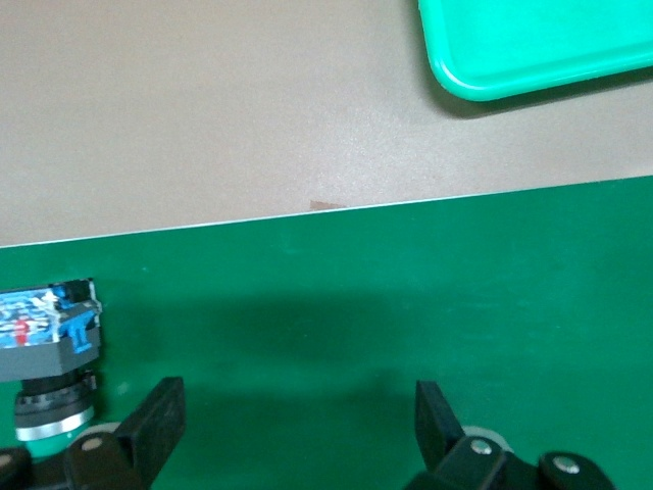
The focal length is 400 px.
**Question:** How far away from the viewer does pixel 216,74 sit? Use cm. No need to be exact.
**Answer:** 26

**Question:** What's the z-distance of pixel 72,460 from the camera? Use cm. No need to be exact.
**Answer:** 10

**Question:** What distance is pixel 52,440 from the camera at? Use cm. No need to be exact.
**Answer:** 19

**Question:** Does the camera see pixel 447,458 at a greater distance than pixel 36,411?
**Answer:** nope

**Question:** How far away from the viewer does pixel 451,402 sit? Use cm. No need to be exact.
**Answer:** 19

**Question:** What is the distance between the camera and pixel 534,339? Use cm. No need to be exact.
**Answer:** 18

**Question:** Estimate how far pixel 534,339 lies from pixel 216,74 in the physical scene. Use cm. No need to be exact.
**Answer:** 24

